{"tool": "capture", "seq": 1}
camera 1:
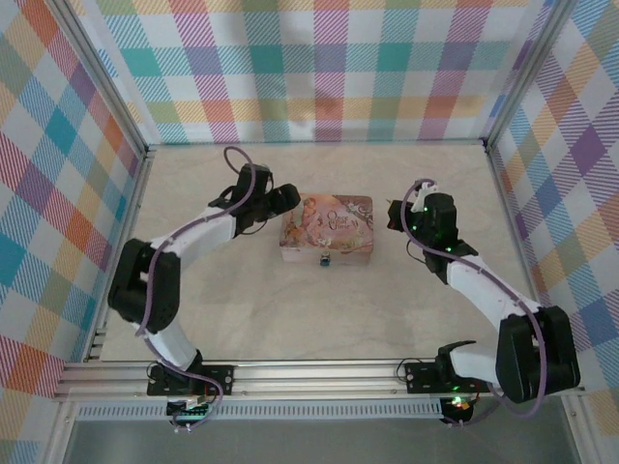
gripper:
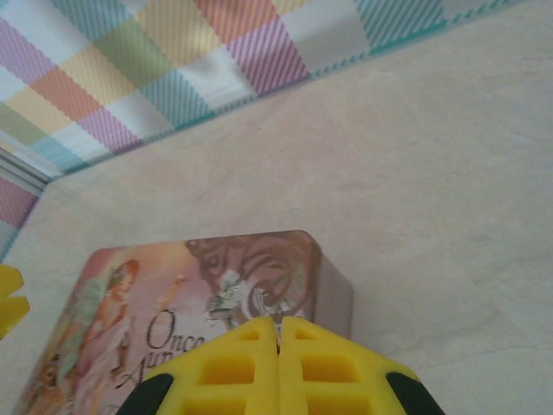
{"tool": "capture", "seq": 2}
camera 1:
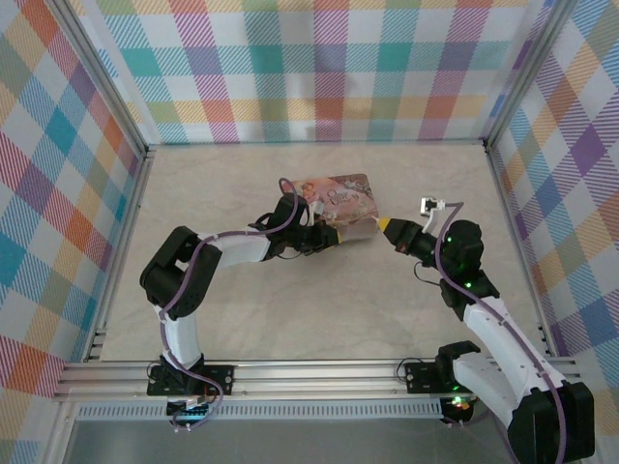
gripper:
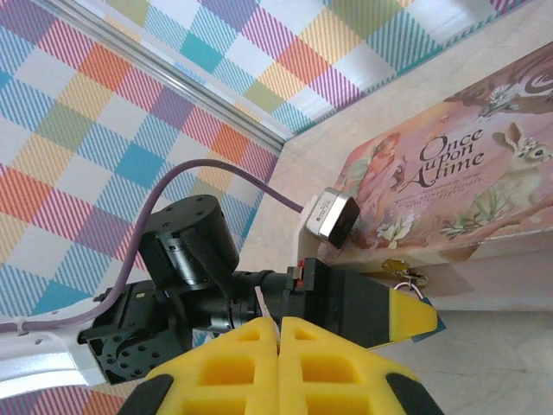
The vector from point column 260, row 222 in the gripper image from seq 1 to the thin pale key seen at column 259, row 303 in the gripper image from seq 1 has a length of 16.1 cm.
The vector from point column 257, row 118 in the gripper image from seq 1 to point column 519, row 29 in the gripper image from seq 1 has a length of 29.8 cm.
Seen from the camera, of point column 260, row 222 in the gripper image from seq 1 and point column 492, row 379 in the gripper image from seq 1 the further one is point column 260, row 222 in the gripper image from seq 1.
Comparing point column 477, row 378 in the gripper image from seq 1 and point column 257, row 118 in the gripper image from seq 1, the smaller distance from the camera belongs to point column 477, row 378 in the gripper image from seq 1.
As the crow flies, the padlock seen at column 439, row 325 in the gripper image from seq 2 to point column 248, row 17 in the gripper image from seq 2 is 61.3 cm.
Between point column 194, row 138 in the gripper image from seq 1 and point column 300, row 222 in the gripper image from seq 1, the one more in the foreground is point column 300, row 222 in the gripper image from seq 1.
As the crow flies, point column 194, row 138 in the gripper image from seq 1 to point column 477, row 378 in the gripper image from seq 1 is 45.4 cm.
